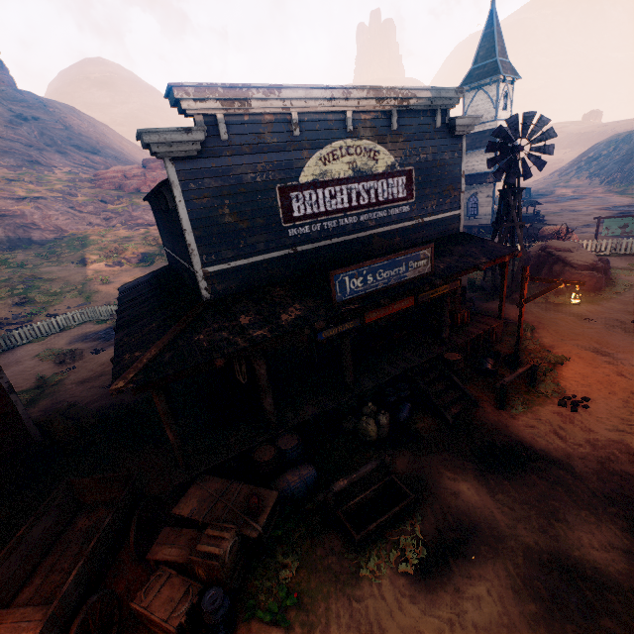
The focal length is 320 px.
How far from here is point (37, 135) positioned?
53875 mm

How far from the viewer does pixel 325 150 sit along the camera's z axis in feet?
28.9

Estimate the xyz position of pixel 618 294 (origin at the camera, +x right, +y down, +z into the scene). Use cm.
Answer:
(1442, -107, 1516)

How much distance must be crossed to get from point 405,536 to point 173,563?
4.43m

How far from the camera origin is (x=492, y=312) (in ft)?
47.5

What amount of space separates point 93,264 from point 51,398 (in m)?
21.5

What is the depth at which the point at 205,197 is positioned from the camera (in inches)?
299

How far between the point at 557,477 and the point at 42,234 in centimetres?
4782

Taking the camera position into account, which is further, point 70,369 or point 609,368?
point 70,369

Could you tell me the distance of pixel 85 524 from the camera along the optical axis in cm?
641

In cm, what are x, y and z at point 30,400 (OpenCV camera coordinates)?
(-1206, 352, 1333)

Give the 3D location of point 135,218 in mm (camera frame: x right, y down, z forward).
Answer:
(-23475, -12729, 40938)

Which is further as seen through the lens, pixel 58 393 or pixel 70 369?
pixel 70 369

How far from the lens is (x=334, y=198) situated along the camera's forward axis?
934 centimetres

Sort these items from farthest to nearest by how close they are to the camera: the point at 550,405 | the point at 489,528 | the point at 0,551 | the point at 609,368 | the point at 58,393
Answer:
the point at 58,393 > the point at 609,368 > the point at 550,405 > the point at 0,551 > the point at 489,528

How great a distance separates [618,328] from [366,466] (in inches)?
486

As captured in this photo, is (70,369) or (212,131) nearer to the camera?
(212,131)

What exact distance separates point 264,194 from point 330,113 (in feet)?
9.61

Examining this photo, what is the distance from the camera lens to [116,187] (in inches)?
1833

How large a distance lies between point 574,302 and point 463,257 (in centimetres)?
342

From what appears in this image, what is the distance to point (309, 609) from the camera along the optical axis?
5.42 metres

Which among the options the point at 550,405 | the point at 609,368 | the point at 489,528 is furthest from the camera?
the point at 609,368

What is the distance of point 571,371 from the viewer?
407 inches
